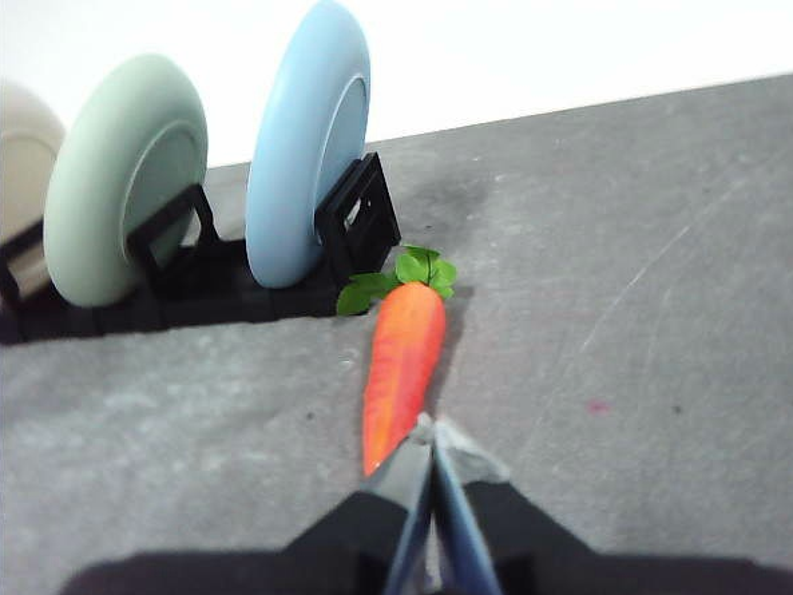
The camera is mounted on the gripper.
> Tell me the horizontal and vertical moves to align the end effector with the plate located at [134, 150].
You'd go 19.3 centimeters to the left and 3.2 centimeters up.
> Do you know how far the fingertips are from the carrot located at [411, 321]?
21.1 centimeters.
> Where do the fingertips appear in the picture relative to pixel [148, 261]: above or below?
The fingertips appear below pixel [148, 261] in the picture.
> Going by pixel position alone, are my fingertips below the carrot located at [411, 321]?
Yes.
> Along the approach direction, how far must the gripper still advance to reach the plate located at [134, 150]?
Roughly 29.0 centimeters.
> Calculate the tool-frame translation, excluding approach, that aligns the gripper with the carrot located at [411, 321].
The sideways and vertical offset from the gripper's axis to the carrot located at [411, 321] is 1.3 centimeters to the left and 5.3 centimeters down.
